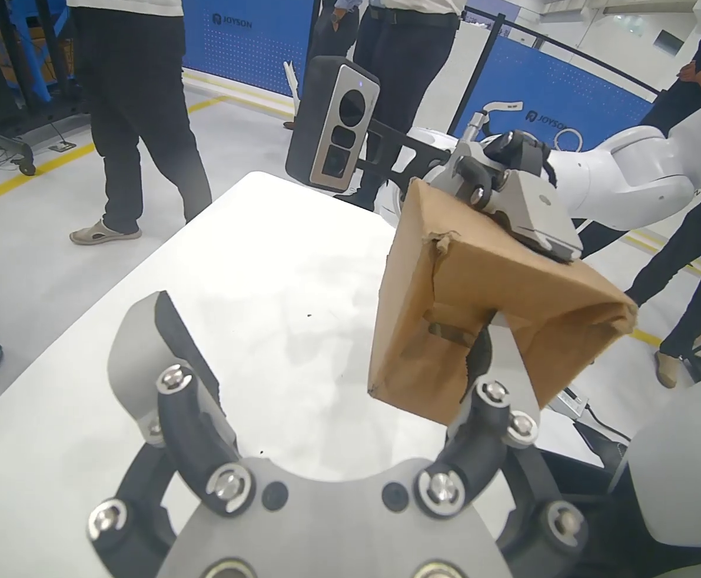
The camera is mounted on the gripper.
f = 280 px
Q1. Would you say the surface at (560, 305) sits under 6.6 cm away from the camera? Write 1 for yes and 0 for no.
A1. 0

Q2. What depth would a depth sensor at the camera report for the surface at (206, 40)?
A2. 262.9 cm.

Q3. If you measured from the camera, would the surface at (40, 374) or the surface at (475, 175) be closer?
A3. The surface at (475, 175).

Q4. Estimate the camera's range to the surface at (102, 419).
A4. 25.6 cm.

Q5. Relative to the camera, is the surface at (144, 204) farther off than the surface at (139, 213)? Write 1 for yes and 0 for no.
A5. 1

